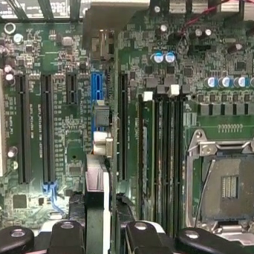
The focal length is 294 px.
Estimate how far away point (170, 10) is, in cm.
22.6
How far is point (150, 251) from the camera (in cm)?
8.8
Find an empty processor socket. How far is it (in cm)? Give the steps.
Position in the image: (230, 186)
Edge pixels: (230, 139), (230, 221)
Size in pixels = 221 - 139 = 82 px
True size ≈ 7.3 cm
Depth = focal length × true size / size in pixels = 294 × 7.3 / 82 = 26.2 cm
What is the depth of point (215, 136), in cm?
25.1
